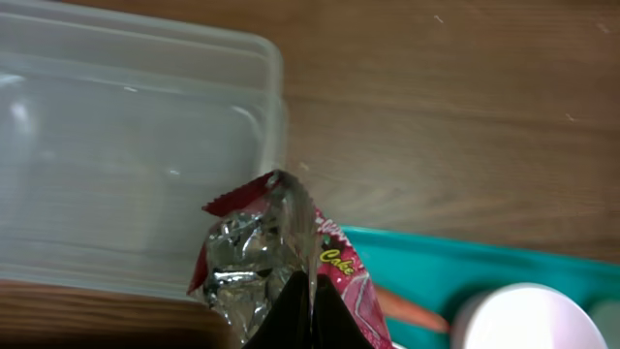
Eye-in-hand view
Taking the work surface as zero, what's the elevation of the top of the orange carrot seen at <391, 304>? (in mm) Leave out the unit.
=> 25
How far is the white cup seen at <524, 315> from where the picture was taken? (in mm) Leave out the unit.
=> 294
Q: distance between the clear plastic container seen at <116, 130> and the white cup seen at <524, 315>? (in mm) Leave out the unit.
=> 433
